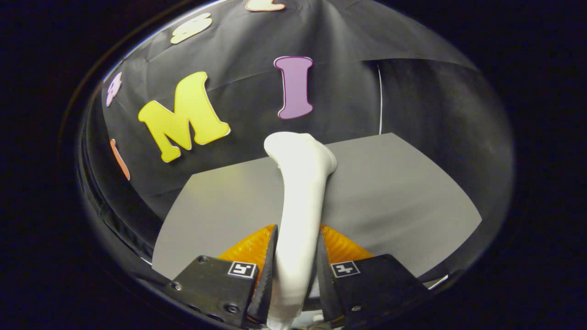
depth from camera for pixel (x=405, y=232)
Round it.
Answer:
11 cm
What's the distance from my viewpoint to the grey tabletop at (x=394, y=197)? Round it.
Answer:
16 cm
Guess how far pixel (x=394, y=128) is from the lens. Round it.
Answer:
49 cm
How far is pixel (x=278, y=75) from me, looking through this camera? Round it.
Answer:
44 cm
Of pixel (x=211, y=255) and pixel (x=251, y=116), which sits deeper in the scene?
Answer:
pixel (x=251, y=116)
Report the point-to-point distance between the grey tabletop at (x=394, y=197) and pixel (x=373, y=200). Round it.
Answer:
3 cm
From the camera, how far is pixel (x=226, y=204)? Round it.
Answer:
21 cm
